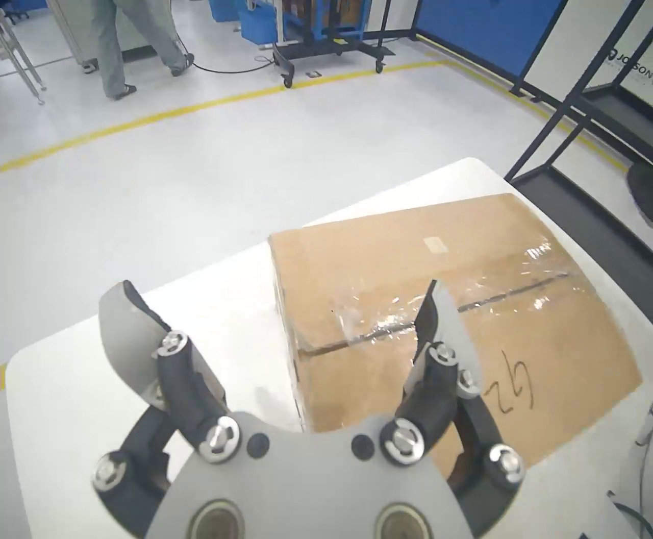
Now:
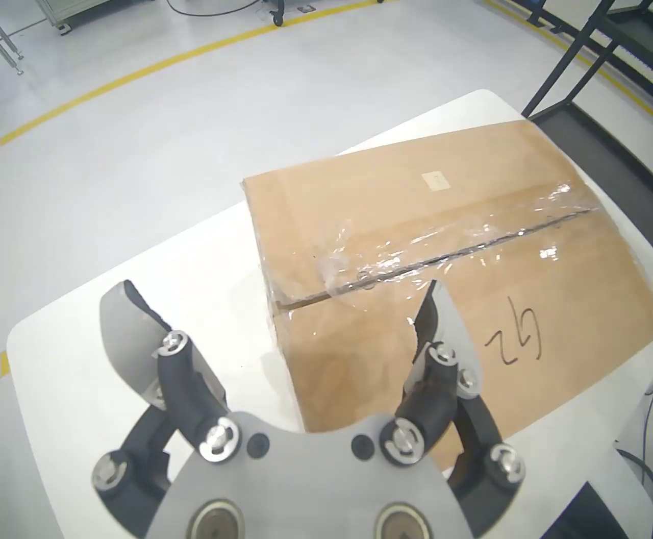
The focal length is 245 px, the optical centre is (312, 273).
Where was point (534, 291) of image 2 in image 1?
[525, 346]
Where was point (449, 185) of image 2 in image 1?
[447, 249]
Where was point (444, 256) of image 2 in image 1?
hidden
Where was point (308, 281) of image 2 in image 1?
[327, 331]
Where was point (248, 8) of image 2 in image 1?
[262, 70]
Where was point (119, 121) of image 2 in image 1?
[134, 158]
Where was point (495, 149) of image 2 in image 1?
[484, 218]
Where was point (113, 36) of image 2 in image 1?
[135, 81]
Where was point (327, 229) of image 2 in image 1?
[344, 284]
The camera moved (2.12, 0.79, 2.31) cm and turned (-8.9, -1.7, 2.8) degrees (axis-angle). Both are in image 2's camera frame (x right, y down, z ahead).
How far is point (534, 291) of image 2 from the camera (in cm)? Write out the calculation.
Match in image 1: (525, 346)
Lens distortion: too large to triangulate
Estimated depth ~ 17.0 cm
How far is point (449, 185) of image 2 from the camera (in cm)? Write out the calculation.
Match in image 1: (447, 249)
Lens distortion: small
Corrected for the turn = (447, 249) rotated by (8.9, 1.7, -2.8) degrees = (459, 202)
Parallax in y = 202 - 185 = 17 px
Pixels from centre = 202 - 273 = -71 px
Depth = (focal length * move down - pixels from centre * move ahead) / parallax = (245 * 0.79 - (-71) * 2.31) / 17 = (193.55 - (-164.01)) / 17 = 357.56 / 17 = 21.0 cm
